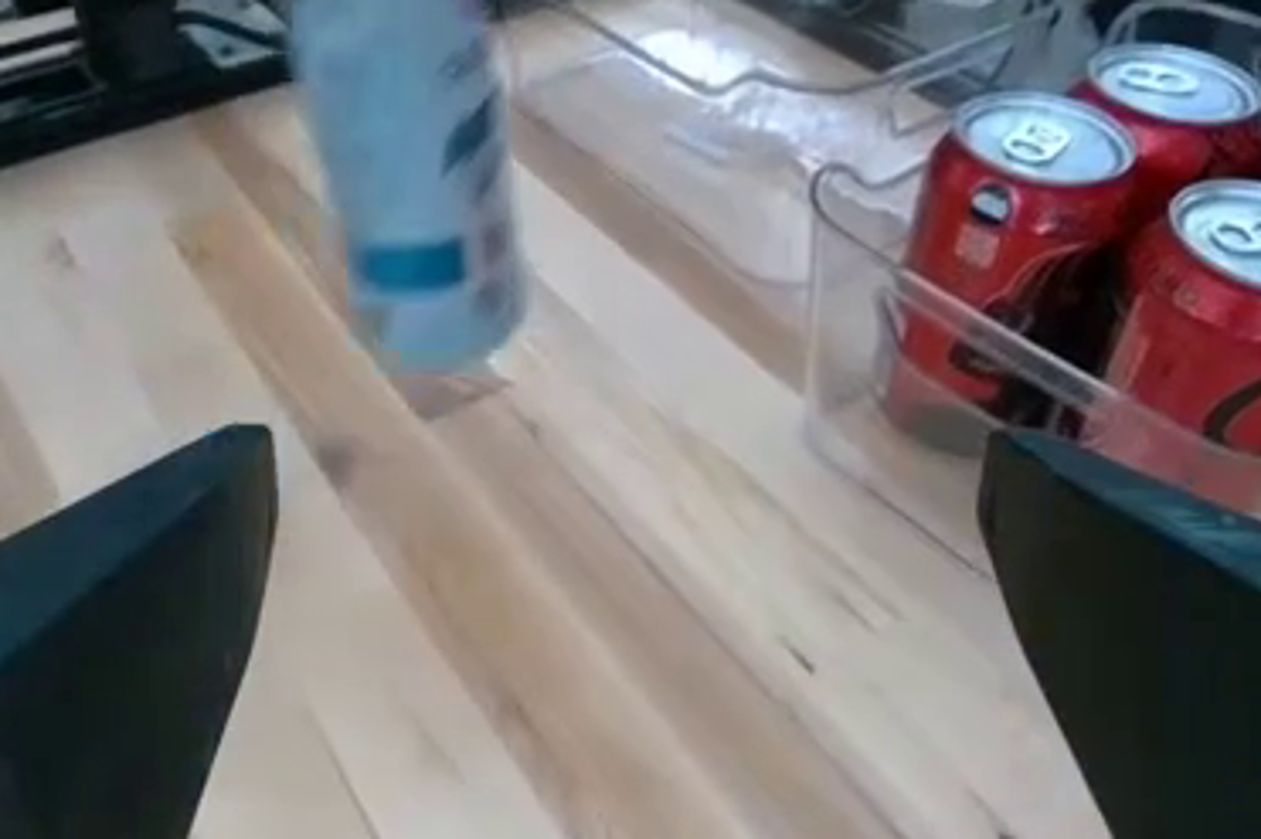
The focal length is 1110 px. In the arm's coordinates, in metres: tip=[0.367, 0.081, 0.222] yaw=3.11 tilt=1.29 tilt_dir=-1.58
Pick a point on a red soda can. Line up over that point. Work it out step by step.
Red soda can: pixel (1184, 96)
Spot straight below the gripper: below the image
Error right in the image ~ 0.201 m
Error up in the image ~ 0.260 m
Image right, in the arm's axes = (cos(yaw), sin(yaw)) = (cos(3.11), sin(3.11)) = (-1.000, 0.032)
Image up, in the arm's axes = (-sin(yaw), cos(yaw)) = (-0.032, -1.000)
Move = error right * image right + error up * image up = 0.201 * (-1.000, 0.032) + 0.260 * (-0.032, -1.000) = (-0.209, -0.254) m
New position = tip + move = (0.367, 0.081) + (-0.209, -0.254) = (0.158, -0.173) m
Distance to move = sqrt((-0.209)**2 + (-0.254)**2) = 0.329 m
Already lined up (within 0.02 m)? 0.329 >= 0.02, so no
